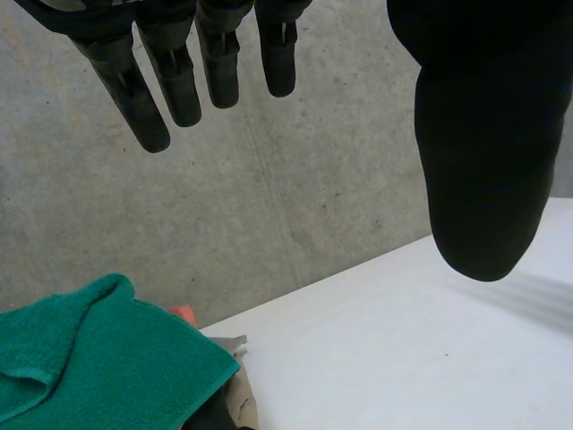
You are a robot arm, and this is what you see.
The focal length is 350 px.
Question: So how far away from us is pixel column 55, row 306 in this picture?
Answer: 15.3 inches.

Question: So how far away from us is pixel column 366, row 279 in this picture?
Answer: 27.9 inches.

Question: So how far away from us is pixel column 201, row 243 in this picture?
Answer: 27.4 inches.

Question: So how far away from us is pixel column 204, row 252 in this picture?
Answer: 27.5 inches.

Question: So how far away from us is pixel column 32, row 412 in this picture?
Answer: 12.4 inches.

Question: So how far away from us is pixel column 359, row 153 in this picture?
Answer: 30.7 inches.

